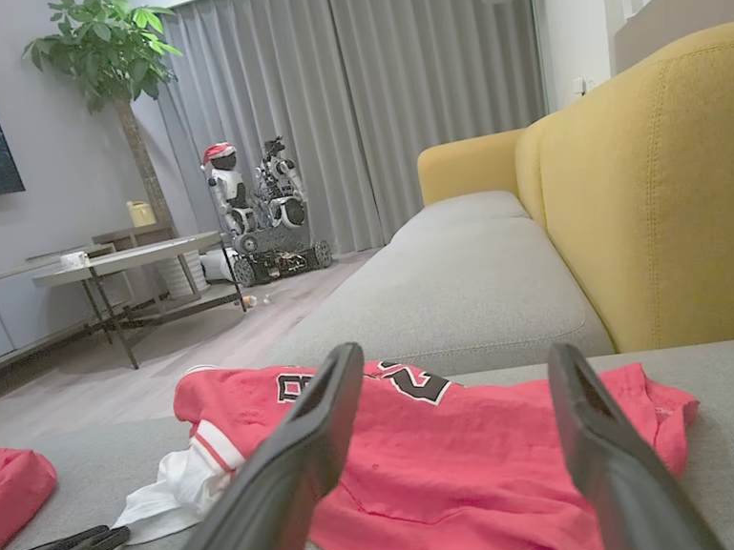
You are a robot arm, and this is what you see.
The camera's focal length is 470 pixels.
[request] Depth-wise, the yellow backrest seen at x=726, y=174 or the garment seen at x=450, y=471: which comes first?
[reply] The garment, I think.
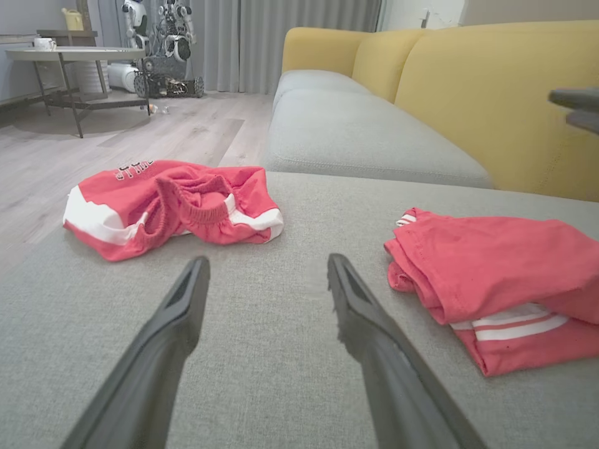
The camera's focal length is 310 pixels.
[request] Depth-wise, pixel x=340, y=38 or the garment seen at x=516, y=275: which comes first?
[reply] The garment seen at x=516, y=275, I think.
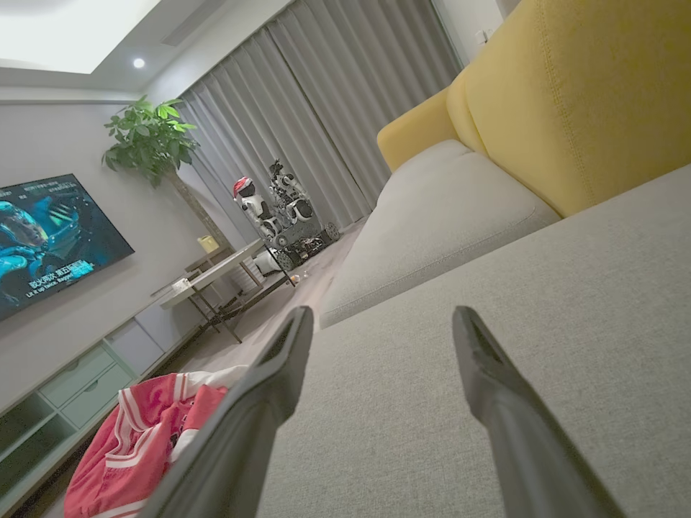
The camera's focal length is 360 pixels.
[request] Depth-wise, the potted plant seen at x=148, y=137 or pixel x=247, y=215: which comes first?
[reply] The potted plant seen at x=148, y=137, I think.
